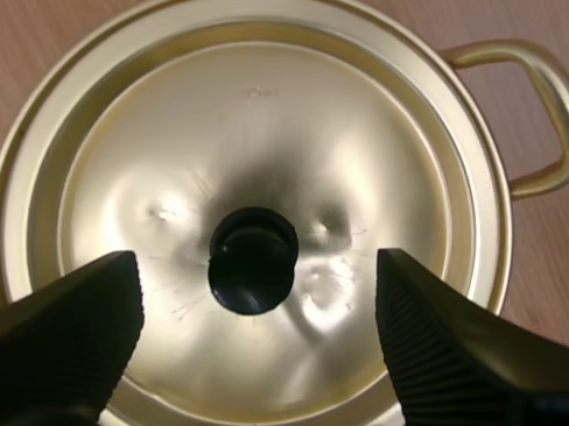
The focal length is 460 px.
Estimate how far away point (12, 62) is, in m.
0.206
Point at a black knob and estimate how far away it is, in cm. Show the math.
Position in the image: (253, 261)
Edges: (209, 261), (296, 261)
Apparent size = 296 − 209 = 87 px
Physical size ≈ 2.4 cm
Depth = focal length × physical size / apparent size = 460 × 2.4 / 87 = 12.7 cm
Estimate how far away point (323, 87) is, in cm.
15.1
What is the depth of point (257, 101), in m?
0.150
